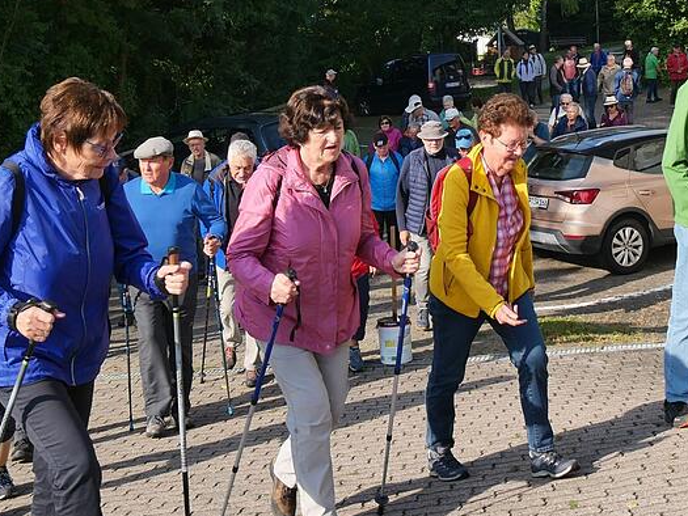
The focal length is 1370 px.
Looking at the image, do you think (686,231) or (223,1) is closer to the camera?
(686,231)

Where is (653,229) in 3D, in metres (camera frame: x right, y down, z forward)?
(3.52, -0.32, 15.59)

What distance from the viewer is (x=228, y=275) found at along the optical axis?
10.6 m

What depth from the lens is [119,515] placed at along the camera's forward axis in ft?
24.2

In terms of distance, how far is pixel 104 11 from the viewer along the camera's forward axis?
73.9ft

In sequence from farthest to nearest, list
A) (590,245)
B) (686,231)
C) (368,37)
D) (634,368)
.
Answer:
(368,37)
(590,245)
(634,368)
(686,231)

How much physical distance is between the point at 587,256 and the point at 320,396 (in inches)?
390

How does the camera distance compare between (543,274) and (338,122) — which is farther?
(543,274)

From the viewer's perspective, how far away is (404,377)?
1030 cm

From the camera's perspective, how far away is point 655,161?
1584 centimetres

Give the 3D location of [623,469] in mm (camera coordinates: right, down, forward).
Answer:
(1399, 1060, 6863)

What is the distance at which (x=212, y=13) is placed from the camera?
25.9 metres

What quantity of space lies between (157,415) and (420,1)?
117 feet

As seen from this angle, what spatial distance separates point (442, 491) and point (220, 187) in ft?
15.4

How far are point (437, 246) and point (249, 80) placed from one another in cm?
2473

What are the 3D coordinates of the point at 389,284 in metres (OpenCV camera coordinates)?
(0.52, 0.30, 15.41)

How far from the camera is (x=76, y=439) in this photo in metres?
5.01

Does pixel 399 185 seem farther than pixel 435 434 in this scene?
Yes

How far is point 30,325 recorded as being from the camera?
4.84 m

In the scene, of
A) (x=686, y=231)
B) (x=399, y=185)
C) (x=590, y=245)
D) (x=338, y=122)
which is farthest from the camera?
(x=590, y=245)

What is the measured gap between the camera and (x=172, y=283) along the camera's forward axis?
534 cm

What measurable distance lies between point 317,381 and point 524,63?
109 ft

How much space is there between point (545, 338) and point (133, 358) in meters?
3.65
